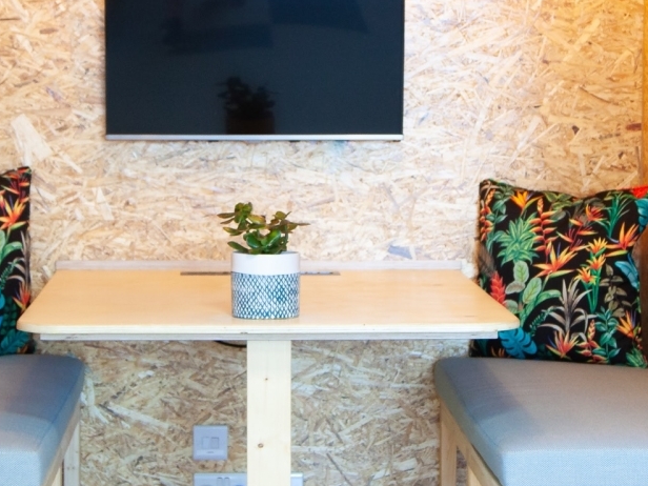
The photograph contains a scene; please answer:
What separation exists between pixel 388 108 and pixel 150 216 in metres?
0.65

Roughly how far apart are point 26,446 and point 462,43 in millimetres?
1510

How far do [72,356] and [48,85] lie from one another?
673 millimetres

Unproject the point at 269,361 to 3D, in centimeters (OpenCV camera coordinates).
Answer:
(-10, 22, 215)

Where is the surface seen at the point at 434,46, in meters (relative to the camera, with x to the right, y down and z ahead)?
(0.28, -0.49, 2.95)

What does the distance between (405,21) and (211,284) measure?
0.84m

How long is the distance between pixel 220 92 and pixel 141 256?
0.46m

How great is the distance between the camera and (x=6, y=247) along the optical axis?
272cm

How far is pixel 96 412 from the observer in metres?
2.96

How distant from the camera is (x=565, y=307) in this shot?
274cm

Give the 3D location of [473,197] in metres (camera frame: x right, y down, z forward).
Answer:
(0.38, -0.12, 2.99)

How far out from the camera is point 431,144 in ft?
9.75

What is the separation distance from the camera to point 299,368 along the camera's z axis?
2981 mm

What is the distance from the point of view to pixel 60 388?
8.21ft

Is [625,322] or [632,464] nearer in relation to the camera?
[632,464]

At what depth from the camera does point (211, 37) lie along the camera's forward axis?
2.86m

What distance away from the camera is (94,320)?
2076mm

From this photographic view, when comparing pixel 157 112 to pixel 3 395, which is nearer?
pixel 3 395

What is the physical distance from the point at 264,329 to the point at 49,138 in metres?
1.10

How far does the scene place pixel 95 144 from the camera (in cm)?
291
